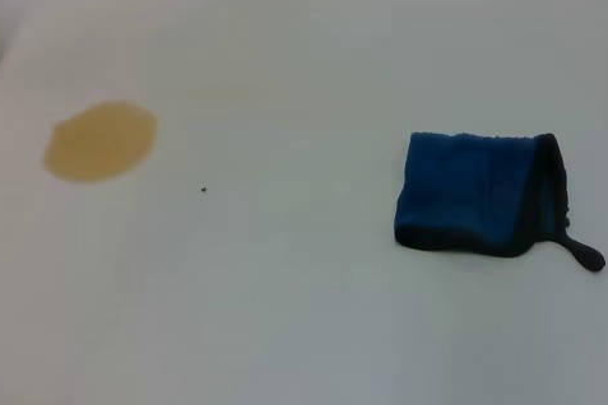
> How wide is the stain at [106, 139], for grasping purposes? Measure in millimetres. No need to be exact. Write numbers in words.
ninety millimetres
